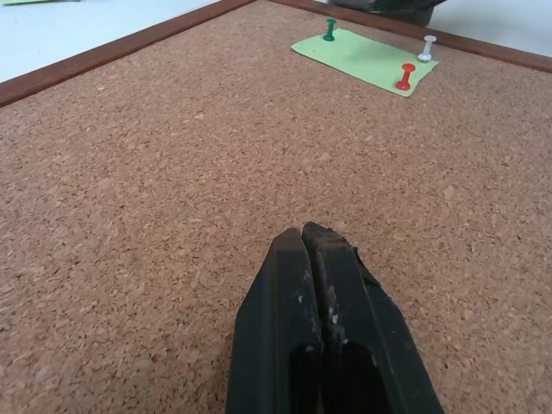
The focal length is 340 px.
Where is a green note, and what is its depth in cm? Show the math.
Position in the image: (371, 60)
Opposite edges: (306, 39), (421, 79)
Size in the image = √((421 - 306)² + (79 - 39)²) = 122 px
Real size ≈ 7.3 cm
Distance = focal length × real size / size in the image = 340 × 7.3 / 122 = 20.3 cm
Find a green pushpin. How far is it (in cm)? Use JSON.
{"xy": [329, 36], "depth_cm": 20.9}
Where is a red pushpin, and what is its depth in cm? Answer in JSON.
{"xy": [403, 85], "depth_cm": 17.8}
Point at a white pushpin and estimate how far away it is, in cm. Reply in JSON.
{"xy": [424, 56], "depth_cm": 19.7}
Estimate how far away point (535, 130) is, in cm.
15.8
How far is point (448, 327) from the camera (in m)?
0.094
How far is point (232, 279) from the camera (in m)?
0.102
